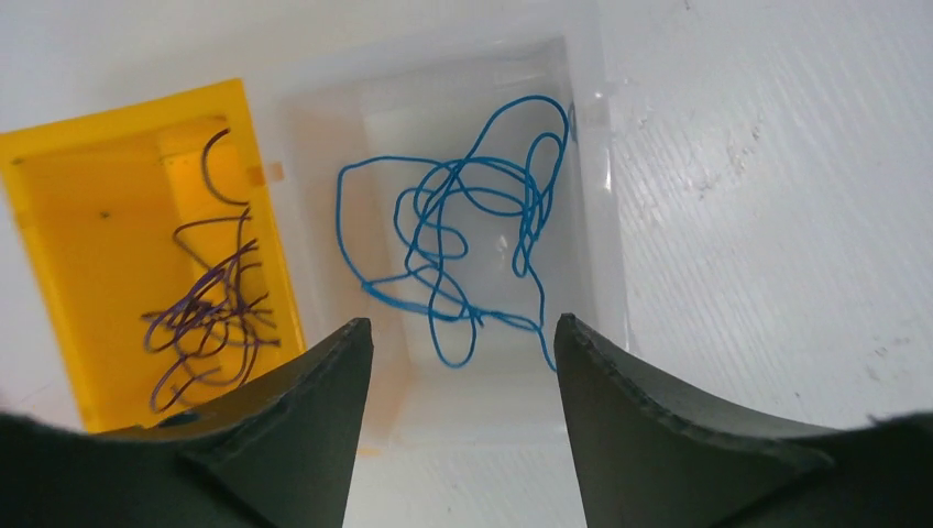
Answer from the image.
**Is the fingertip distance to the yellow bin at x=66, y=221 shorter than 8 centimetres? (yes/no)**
No

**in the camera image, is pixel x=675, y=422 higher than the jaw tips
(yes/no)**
No

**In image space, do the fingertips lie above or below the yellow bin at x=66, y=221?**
Below

